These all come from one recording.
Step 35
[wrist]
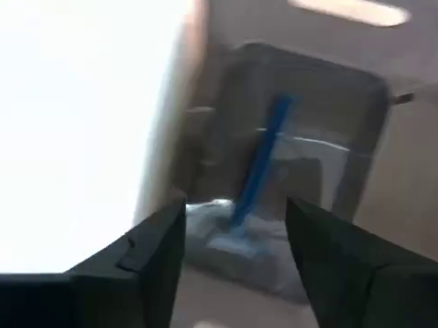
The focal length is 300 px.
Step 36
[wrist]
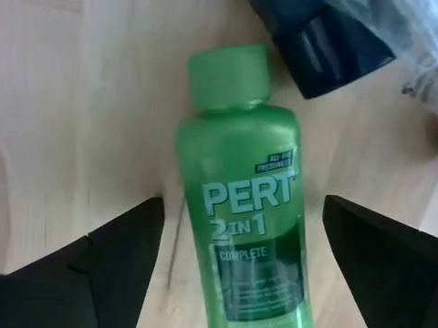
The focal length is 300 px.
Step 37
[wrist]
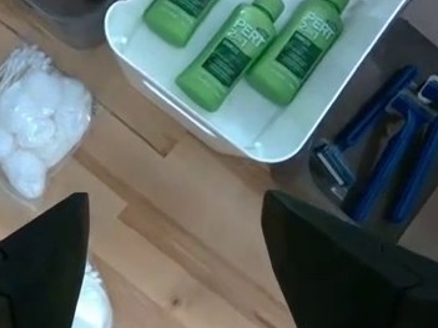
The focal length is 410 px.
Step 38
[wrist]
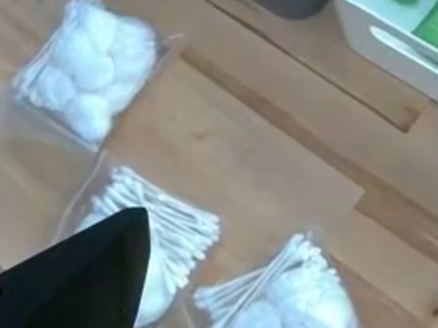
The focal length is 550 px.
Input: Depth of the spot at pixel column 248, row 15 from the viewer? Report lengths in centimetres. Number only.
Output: 37.6
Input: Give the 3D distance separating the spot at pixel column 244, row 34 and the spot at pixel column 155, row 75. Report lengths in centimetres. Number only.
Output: 6.7
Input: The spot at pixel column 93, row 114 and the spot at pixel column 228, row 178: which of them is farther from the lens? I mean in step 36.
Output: spot at pixel column 93, row 114
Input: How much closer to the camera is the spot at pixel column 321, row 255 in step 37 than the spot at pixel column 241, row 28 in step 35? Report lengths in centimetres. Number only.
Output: 12.1
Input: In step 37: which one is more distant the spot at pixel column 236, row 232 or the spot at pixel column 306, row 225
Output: spot at pixel column 236, row 232
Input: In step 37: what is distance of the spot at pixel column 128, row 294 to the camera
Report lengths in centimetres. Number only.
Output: 29.9
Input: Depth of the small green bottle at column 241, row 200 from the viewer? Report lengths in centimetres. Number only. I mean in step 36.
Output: 7.7
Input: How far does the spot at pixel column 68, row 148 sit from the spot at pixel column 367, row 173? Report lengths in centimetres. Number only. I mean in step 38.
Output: 19.8
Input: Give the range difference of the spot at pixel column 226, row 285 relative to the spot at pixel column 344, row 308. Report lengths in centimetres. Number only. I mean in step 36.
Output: -4.2
